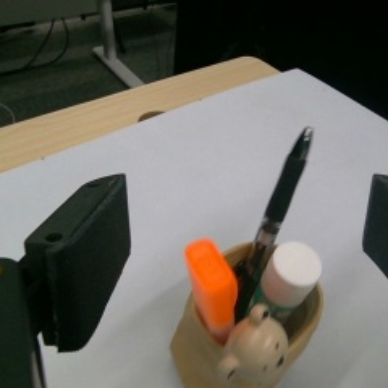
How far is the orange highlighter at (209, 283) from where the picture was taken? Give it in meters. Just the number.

0.145

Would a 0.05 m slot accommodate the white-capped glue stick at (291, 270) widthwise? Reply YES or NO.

YES.

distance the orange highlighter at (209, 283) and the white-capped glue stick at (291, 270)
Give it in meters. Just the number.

0.047

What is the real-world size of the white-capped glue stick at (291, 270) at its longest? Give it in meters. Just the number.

0.037

